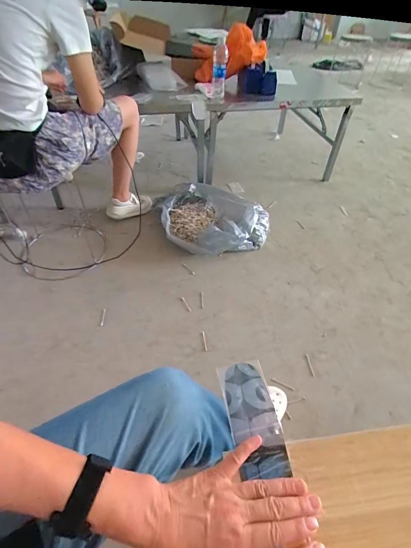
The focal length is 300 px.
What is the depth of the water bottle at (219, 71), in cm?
133.2
